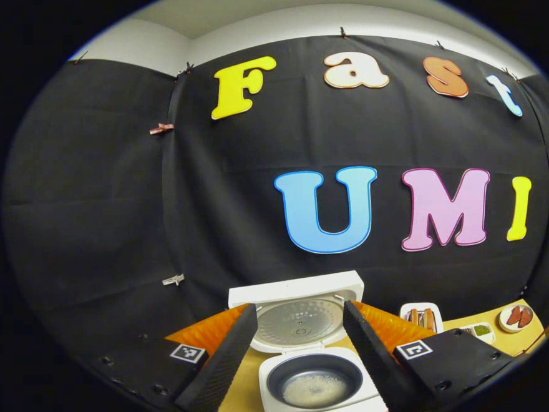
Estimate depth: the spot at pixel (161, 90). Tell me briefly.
In camera coordinates, the spot at pixel (161, 90) has a depth of 69.7 centimetres.
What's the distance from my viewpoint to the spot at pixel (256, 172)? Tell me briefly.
The range from the camera to the spot at pixel (256, 172) is 66.1 centimetres.
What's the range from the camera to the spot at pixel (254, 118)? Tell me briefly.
The spot at pixel (254, 118) has a depth from the camera of 64.7 centimetres.
